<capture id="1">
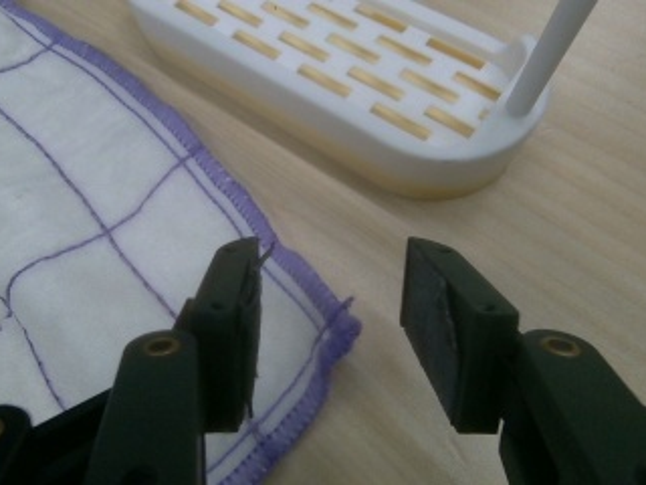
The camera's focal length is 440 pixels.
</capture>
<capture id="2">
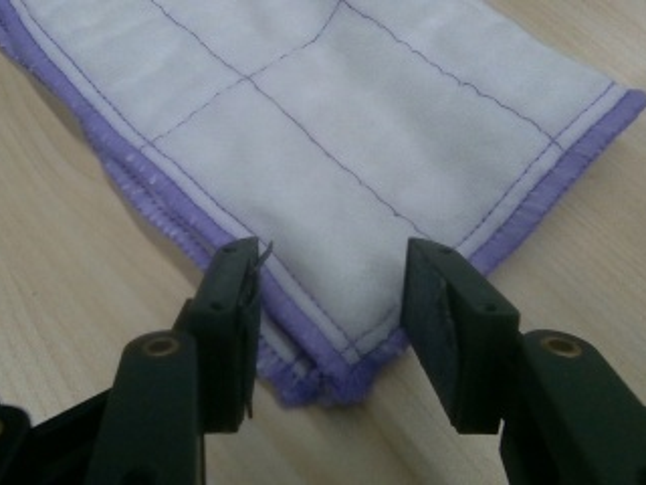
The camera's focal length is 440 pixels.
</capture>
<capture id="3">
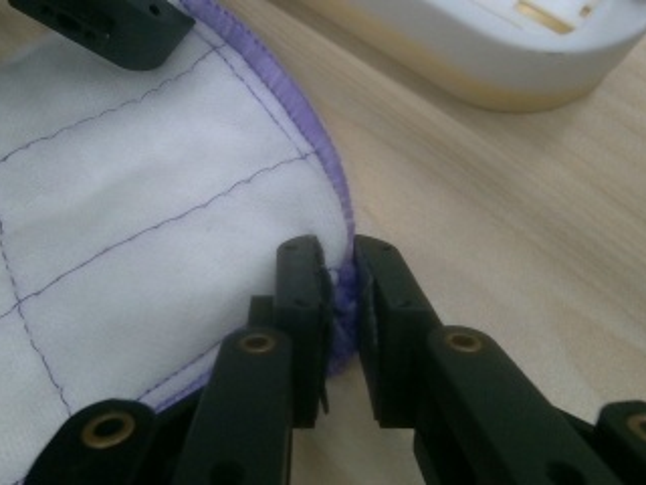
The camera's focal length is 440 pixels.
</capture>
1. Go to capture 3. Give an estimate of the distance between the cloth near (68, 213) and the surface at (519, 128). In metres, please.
0.128 metres
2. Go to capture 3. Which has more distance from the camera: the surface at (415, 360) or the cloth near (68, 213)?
The cloth near (68, 213)
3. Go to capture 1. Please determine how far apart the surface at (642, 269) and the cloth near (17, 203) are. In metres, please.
0.216 metres
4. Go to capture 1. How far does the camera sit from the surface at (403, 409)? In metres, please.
0.129 metres
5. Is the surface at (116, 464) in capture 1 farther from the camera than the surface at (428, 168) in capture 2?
No
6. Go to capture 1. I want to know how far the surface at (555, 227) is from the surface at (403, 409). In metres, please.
0.078 metres
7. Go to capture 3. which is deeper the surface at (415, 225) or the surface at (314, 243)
The surface at (415, 225)
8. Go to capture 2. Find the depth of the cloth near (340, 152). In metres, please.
0.140 metres
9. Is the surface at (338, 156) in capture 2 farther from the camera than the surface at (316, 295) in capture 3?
Yes
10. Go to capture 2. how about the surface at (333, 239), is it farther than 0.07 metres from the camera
Yes
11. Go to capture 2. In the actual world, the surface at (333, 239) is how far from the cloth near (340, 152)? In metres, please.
0.030 metres
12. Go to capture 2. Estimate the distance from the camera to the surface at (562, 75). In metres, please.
0.139 metres
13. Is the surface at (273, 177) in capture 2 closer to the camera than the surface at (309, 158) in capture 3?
No
